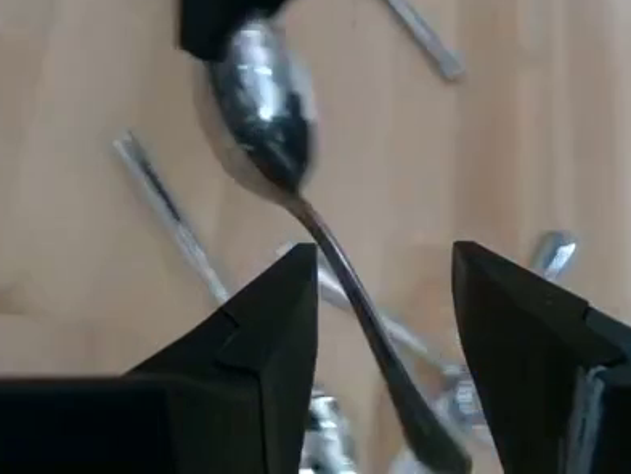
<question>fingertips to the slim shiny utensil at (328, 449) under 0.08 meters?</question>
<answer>Nope.</answer>
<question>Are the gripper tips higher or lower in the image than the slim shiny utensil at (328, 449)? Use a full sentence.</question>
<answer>In the image, the gripper tips appear higher than the slim shiny utensil at (328, 449).</answer>
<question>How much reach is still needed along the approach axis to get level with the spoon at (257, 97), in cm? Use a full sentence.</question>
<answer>Measured along the approach axis, the fingertips are short of the spoon at (257, 97) by 4.1 centimeters.</answer>
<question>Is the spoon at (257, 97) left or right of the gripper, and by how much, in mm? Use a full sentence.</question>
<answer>Measured left/right from the fingertips, the spoon at (257, 97) sits 31 millimeters left.</answer>
